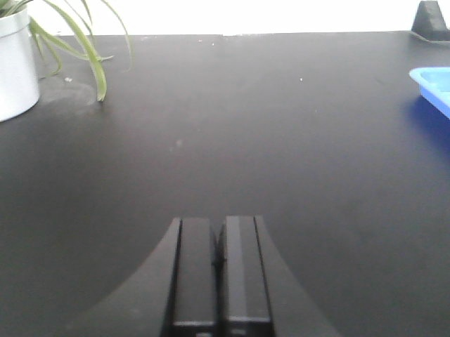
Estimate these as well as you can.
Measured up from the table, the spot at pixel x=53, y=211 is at 0.0 in.
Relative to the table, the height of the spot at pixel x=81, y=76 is 0.0 in.
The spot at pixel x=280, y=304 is 6.2 in above the table.
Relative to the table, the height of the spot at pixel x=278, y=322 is 6.3 in.
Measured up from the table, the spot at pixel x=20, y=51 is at 3.2 in.
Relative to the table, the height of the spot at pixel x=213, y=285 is 6.0 in.
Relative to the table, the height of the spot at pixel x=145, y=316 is 6.4 in.
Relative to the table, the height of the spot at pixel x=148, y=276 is 6.1 in.
